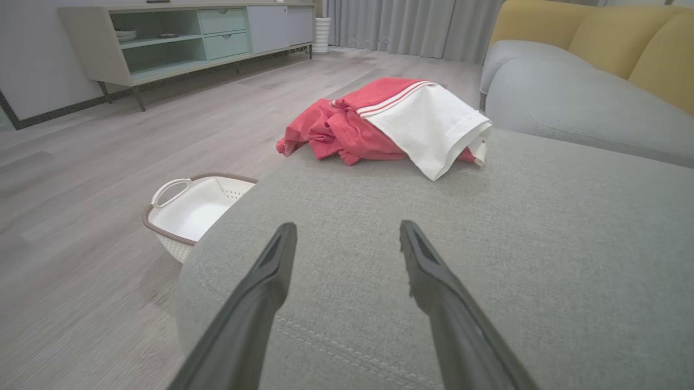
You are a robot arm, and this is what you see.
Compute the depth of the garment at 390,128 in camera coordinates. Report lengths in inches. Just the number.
12.5
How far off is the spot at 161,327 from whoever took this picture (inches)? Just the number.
22.1
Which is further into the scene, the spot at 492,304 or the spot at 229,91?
spot at 229,91
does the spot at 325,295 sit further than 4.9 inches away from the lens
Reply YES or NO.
YES
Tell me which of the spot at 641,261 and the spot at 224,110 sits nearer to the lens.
spot at 641,261
